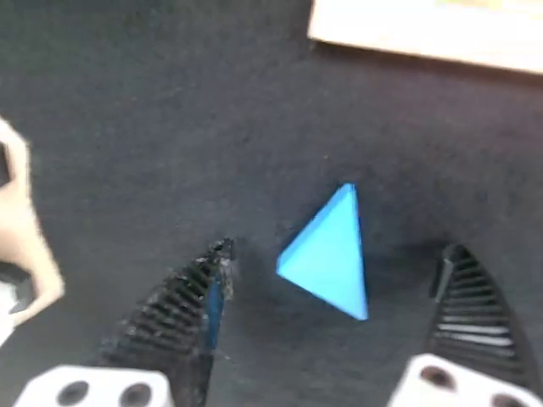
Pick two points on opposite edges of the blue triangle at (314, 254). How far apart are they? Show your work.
Physical size ~ 2.7 cm
Endpoints: (278, 258), (361, 250)
Apparent size = sqrt((361 - 278)**2 + (258 - 250)**2) = 83 px
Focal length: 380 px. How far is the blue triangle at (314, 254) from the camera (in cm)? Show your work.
Depth = focal length * physical size / apparent size = 380 * 2.7 / 83 = 12.4 cm
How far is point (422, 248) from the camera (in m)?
0.123
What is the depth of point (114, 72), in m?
0.105
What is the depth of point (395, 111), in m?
0.104
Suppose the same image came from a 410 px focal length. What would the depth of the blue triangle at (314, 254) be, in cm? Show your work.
Depth = focal length * physical size / apparent size = 410 * 2.7 / 83 = 13.3 cm
